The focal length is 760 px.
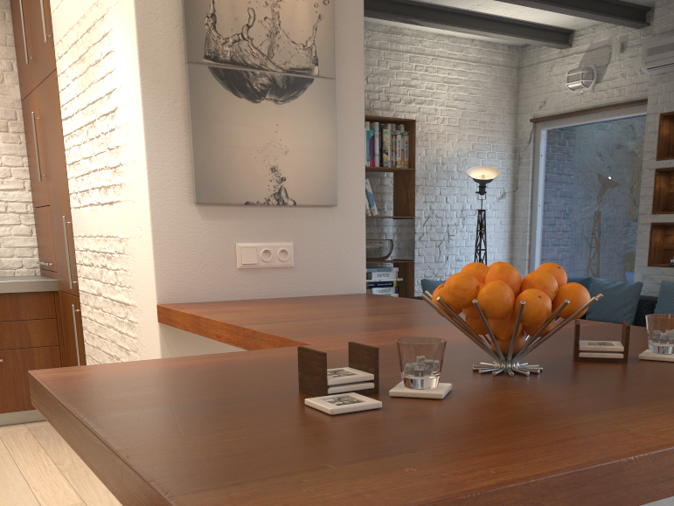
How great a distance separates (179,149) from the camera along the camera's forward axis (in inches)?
127

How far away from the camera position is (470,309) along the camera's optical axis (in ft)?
4.93

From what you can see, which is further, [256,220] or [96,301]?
[96,301]

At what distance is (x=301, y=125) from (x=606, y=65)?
4.88 meters

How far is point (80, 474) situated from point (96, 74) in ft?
6.24

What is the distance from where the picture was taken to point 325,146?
138 inches

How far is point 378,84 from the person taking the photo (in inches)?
299

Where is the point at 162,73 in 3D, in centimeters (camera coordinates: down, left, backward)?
(-66, 66, -319)

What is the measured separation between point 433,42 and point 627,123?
200cm

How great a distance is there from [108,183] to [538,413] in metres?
2.90

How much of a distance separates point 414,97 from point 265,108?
4632 millimetres

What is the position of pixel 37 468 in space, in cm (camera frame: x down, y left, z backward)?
(112, 158, -394)

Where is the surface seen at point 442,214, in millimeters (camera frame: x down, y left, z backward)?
(-380, -1078, -7997)

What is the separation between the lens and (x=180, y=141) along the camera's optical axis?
3.22 m

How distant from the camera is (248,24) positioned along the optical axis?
131 inches

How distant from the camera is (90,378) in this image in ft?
5.03

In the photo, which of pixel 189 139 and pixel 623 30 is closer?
pixel 189 139

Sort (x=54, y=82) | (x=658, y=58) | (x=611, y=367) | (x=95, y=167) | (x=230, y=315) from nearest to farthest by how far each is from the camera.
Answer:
(x=611, y=367)
(x=230, y=315)
(x=95, y=167)
(x=54, y=82)
(x=658, y=58)

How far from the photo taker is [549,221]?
813 cm

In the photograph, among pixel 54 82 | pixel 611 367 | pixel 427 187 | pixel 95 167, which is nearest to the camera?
pixel 611 367

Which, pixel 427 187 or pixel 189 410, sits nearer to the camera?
pixel 189 410

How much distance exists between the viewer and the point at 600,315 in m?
6.59

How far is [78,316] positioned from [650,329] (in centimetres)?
363
